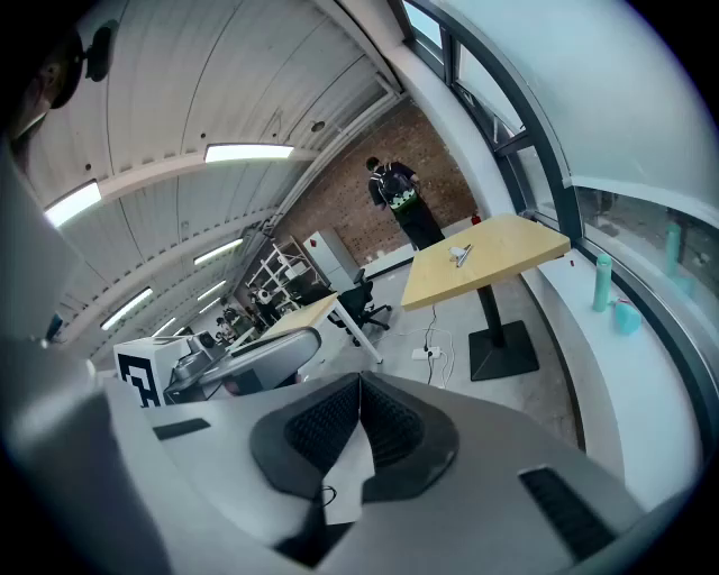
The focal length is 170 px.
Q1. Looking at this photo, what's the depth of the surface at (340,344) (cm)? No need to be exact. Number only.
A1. 218

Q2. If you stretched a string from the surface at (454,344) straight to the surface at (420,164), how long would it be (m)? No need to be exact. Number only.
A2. 2.75

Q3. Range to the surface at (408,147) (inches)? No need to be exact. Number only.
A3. 90

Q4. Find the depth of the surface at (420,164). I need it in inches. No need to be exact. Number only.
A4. 93

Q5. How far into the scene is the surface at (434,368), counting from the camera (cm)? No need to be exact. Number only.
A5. 113

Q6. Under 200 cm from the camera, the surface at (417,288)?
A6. yes

